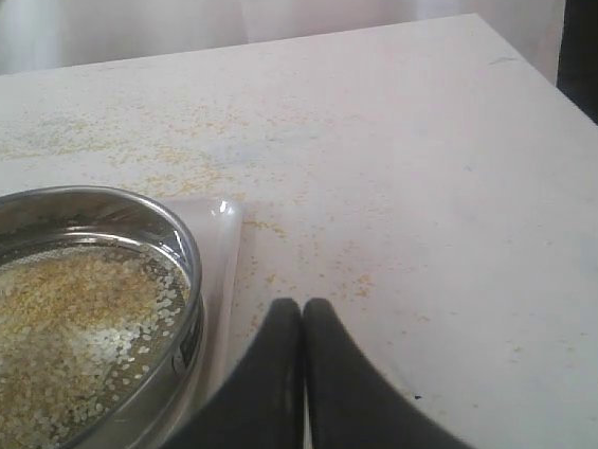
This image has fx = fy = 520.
Prompt: Where in the image do you see the sieve, and how far from the camera (in cm)?
Response: x=181, y=255, 33 centimetres

Prompt: How much distance separates the camera from the tray at x=223, y=255? Give it in cm. No need to be exact.
Response: About 37 centimetres.

Prompt: How far apart are the spot at pixel x=542, y=331 and the spot at pixel x=345, y=395 in real space, point to point? Give it in cm. No need to be exact.
Response: About 25 centimetres.

Prompt: For the log: distance between the spot at pixel x=446, y=179 and the spot at pixel x=586, y=123? Give it in cm. No need to be exact.
Response: About 14 centimetres.

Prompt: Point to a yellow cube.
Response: Not visible.

